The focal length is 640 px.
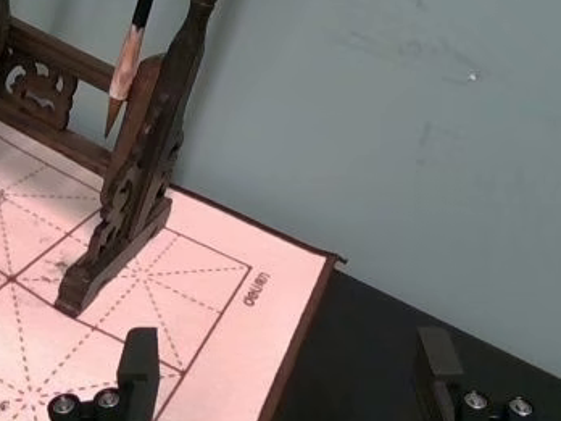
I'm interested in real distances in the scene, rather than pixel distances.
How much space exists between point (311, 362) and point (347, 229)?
0.117 metres

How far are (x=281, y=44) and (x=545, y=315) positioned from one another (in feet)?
0.804

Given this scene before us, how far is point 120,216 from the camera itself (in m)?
0.315

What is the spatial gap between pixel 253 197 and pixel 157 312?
13.0 centimetres

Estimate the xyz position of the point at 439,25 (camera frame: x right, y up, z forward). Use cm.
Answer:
(9.2, 10.8, 36.3)

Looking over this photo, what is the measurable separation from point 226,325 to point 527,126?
0.210 m

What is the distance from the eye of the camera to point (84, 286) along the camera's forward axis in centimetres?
30.6

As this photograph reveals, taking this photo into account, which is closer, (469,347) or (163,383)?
(163,383)

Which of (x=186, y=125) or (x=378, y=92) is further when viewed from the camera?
(x=186, y=125)

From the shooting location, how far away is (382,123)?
0.397 m

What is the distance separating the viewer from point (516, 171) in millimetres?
390

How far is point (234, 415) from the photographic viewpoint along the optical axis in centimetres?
29.7

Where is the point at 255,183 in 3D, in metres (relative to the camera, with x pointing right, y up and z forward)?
(-0.017, 0.019, 0.435)

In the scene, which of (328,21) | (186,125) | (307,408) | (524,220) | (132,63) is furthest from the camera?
(186,125)

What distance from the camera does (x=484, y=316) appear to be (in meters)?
0.436

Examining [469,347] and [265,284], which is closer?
[265,284]

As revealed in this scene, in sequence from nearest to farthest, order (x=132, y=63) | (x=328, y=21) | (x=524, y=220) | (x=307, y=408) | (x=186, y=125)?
1. (x=132, y=63)
2. (x=307, y=408)
3. (x=328, y=21)
4. (x=524, y=220)
5. (x=186, y=125)

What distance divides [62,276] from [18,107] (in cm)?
9.3

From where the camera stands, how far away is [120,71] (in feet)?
0.950

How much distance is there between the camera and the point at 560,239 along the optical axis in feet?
1.319

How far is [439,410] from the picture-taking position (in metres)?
0.148

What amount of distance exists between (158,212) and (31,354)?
11.1cm

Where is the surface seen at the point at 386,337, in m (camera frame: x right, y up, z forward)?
(0.061, -0.073, 0.381)
